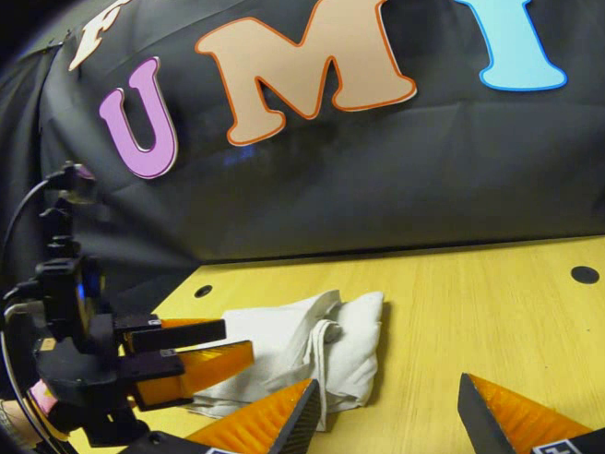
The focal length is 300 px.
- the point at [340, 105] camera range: 476 mm.
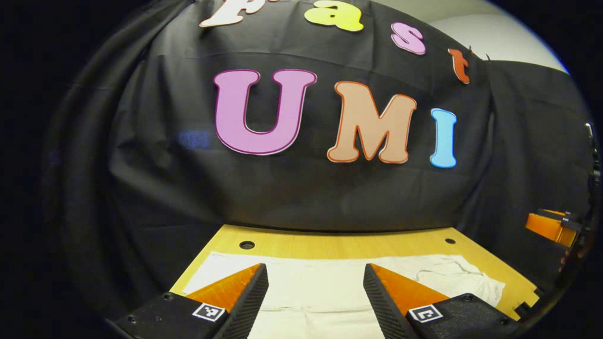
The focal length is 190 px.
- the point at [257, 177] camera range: 619 mm.
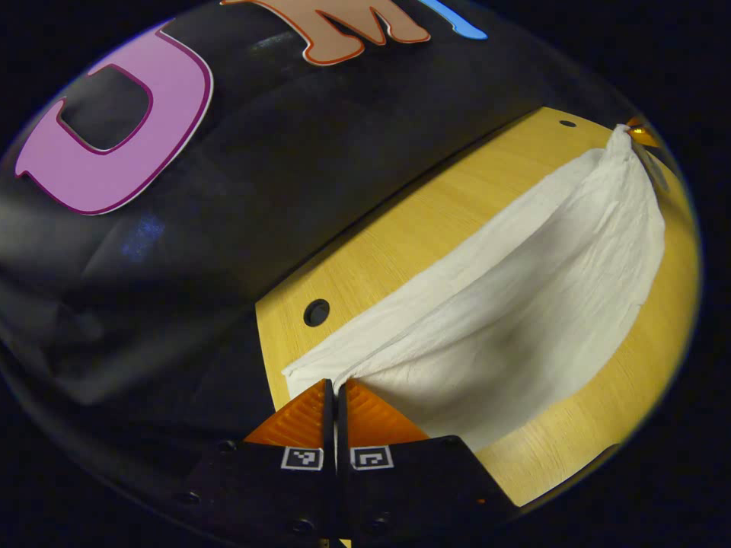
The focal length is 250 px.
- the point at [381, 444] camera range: 70 mm.
